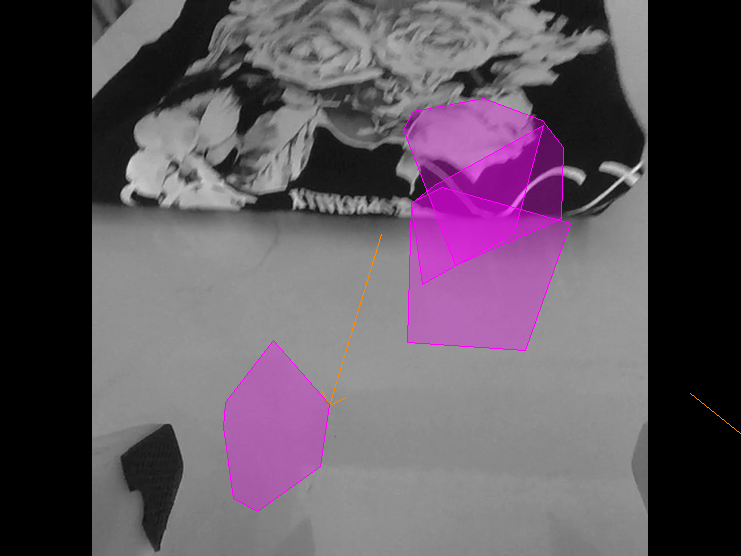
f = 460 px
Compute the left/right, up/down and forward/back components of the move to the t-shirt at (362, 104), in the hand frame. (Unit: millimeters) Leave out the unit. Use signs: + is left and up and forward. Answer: (+16, +55, +125)
